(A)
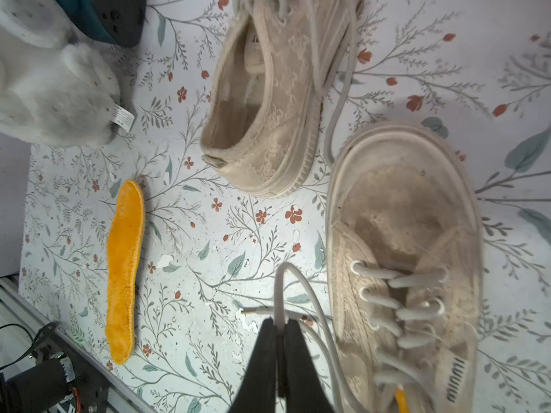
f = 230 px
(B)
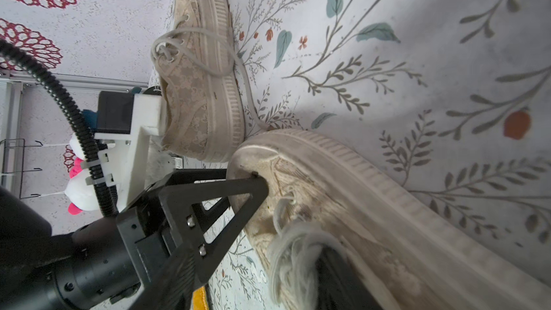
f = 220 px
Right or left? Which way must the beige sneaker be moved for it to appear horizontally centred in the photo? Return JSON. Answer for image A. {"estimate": "left"}
